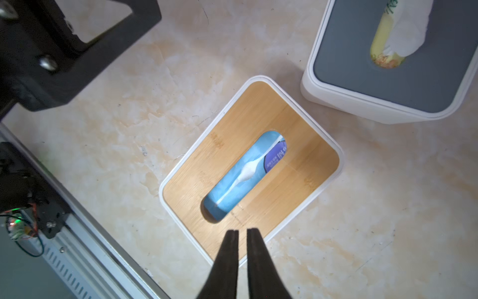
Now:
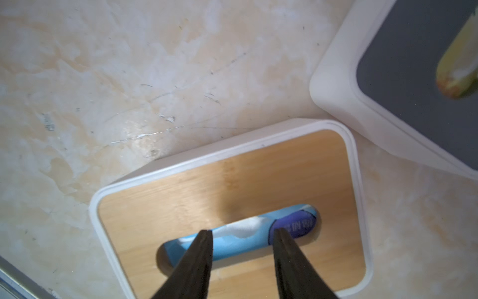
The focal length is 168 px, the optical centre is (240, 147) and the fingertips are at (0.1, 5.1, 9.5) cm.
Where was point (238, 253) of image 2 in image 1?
[250, 190]
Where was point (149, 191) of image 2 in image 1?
[183, 172]
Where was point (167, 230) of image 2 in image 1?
[200, 191]
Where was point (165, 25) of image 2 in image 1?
[202, 78]
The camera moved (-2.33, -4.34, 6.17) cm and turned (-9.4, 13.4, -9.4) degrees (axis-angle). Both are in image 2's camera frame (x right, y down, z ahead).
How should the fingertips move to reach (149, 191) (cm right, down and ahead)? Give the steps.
In image 1: (183, 172)
Lens distortion: small
With the camera's turn undone = (183, 172) rotated by (9.4, -13.4, 9.4) degrees = (134, 131)
Disparity in y = 131 - 191 = -60 px
Pixels from centre = 131 - 147 = -16 px
Depth = (focal length * move down - pixels from centre * move ahead) / disparity = (168 * (-4.34) - (-16) * 6.17) / (-60) = (-729.12 - (-98.72)) / (-60) = -630.4 / (-60) = 10.5 cm
Right of the camera ~ -5.7 cm
Down from the camera ~ 2.6 cm
From the fingertips = (right, down, depth) - fingertips = (-5.7, 2.6, 10.5) - (0.1, 5.1, 9.5) = (-5.8, -2.5, 1.0) cm
Between the fingers? no
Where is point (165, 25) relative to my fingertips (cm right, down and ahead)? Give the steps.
In image 1: (202, 78)
Lens distortion: small
With the camera's turn undone = (202, 78) rotated by (9.4, -13.4, 9.4) degrees = (169, 25)
Disparity in x = 169 - 165 = 4 px, too small to triangulate
Estimated depth ~ 14.8 cm
Right of the camera ~ -6.6 cm
Down from the camera ~ -10.0 cm
From the fingertips = (right, down, depth) - fingertips = (-6.6, -10.0, 14.8) - (0.1, 5.1, 9.5) = (-6.7, -15.1, 5.3) cm
Between the fingers? no
